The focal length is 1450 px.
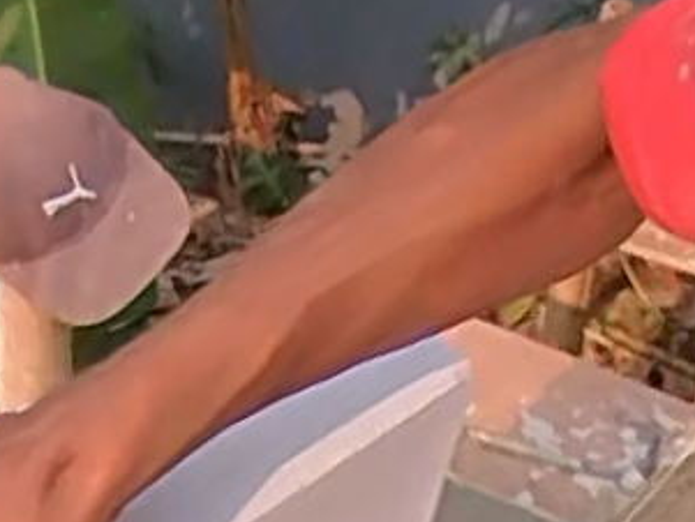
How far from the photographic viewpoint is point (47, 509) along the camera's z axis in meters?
0.429

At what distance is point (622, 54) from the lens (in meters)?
0.486

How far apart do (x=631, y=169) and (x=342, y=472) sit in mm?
176

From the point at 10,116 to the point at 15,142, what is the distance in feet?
0.086

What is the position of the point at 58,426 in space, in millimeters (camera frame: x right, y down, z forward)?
(-88, 50, 440)

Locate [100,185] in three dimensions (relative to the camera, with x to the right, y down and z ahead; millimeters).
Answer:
(-211, -64, 1231)

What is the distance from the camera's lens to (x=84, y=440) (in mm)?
439

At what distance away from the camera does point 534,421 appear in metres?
1.561

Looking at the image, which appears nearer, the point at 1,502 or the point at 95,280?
the point at 1,502

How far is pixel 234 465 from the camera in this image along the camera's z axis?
54.7 centimetres

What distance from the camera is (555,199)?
49.8cm

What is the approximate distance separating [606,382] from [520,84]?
1165mm

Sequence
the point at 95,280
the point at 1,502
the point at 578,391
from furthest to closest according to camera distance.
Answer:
the point at 578,391 > the point at 95,280 > the point at 1,502

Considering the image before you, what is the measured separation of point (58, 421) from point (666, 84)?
220mm

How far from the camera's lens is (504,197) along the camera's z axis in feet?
1.601

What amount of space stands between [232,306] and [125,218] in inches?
31.17

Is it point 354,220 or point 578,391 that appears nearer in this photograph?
point 354,220

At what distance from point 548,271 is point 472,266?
3.6 cm

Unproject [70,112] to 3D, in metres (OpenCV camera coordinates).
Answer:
(-0.241, -0.130, 1.258)

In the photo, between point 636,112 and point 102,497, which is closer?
point 102,497

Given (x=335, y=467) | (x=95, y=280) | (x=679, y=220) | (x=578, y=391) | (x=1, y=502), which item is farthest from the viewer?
(x=578, y=391)

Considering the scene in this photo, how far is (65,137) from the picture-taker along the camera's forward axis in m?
1.227

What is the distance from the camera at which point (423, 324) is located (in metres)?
0.500
